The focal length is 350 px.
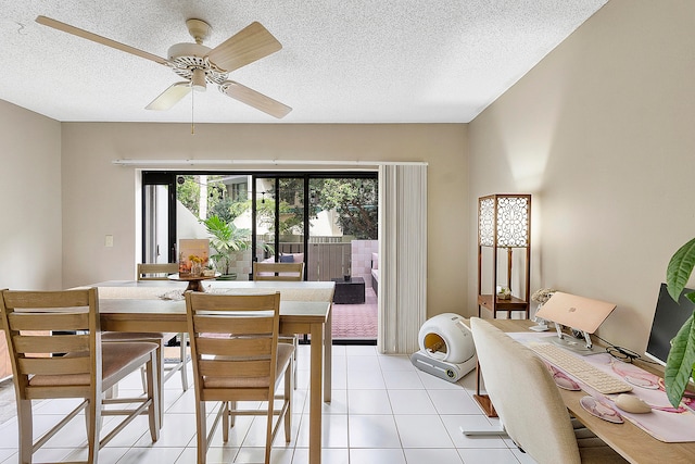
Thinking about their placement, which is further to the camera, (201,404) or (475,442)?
(475,442)

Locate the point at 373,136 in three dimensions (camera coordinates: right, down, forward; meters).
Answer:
(0.27, -1.02, 3.78)

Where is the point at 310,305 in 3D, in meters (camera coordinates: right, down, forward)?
(-0.21, 0.41, 1.97)

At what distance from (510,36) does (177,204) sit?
3.57 m

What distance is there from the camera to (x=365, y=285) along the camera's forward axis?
4.16 m

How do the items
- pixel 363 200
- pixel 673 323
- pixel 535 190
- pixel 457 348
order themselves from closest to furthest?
pixel 673 323
pixel 535 190
pixel 457 348
pixel 363 200

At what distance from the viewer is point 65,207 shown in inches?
147

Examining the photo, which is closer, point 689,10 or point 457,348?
point 689,10

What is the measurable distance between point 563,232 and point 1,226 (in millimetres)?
4443

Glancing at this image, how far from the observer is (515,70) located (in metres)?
2.52

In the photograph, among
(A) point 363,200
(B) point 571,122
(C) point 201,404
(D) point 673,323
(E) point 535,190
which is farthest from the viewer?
(A) point 363,200

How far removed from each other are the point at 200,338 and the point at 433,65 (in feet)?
7.28

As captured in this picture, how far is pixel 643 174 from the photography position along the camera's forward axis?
1571 millimetres

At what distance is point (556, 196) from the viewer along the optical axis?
2.25m

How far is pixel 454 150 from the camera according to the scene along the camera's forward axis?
3.78m

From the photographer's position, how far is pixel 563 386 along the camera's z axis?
1339mm

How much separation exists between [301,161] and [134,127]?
1.81 metres

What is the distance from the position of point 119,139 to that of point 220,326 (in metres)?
3.15

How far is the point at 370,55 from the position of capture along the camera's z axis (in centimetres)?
230

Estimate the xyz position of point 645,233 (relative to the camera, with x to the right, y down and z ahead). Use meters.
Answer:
(1.31, 0.00, 1.56)

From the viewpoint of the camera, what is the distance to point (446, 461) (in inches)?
79.0

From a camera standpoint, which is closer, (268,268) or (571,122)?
(571,122)

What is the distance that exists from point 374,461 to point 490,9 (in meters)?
2.51
